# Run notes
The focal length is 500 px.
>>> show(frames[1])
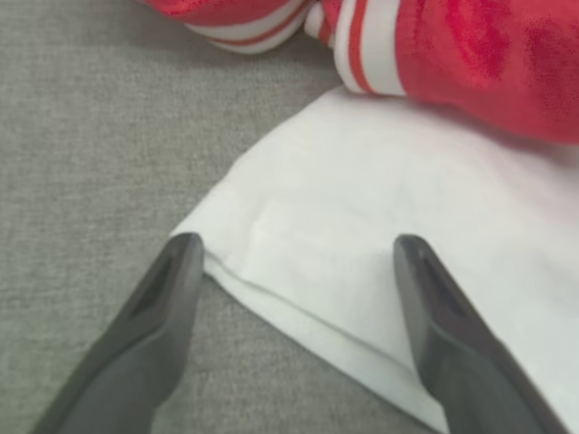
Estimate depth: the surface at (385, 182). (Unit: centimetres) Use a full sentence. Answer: From the viewpoint of this photo, the surface at (385, 182) is 12.5 centimeters away.
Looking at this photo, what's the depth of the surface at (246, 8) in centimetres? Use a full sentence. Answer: The surface at (246, 8) appears at a camera distance of 12.9 centimeters.
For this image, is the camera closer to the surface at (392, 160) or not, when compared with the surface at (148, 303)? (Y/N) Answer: N
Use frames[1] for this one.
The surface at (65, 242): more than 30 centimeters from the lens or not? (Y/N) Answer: N
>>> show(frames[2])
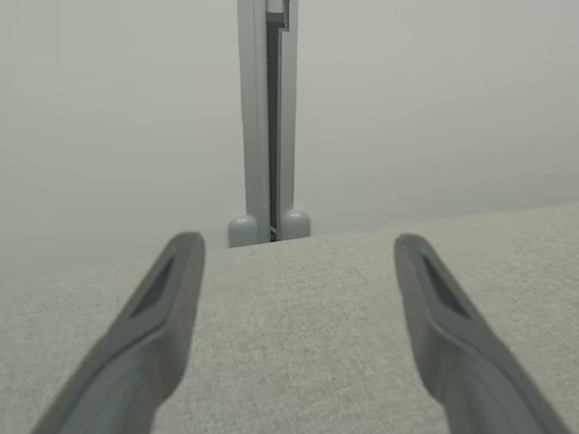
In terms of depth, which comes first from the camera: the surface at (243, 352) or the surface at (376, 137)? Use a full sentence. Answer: Weighing the surface at (243, 352) against the surface at (376, 137) for camera distance, the nearer is the surface at (243, 352).
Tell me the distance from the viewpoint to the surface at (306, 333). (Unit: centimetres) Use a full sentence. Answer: The camera sees the surface at (306, 333) at a depth of 26.0 centimeters.
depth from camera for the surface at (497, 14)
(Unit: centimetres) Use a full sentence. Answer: The surface at (497, 14) lies at roughly 60.1 centimeters from the camera.
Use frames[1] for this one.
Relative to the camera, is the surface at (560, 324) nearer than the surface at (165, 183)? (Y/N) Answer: Y
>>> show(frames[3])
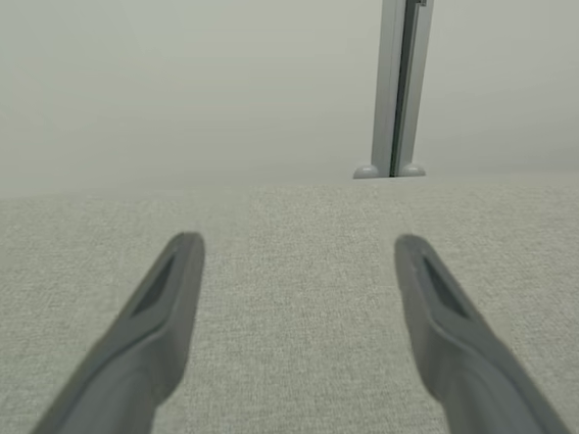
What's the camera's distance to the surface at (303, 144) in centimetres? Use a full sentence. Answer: Relative to the camera, the surface at (303, 144) sits at a depth of 74.6 centimeters.
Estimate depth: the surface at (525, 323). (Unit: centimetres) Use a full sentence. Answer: Seen from the camera, the surface at (525, 323) lies at a depth of 26.6 centimeters.
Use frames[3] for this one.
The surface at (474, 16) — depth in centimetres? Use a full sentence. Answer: The z-distance from the camera to the surface at (474, 16) is 65.2 centimeters.
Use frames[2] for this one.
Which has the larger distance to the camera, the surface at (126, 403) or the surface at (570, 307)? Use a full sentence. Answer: Between the surface at (126, 403) and the surface at (570, 307), the greater distance from the camera belongs to the surface at (570, 307).
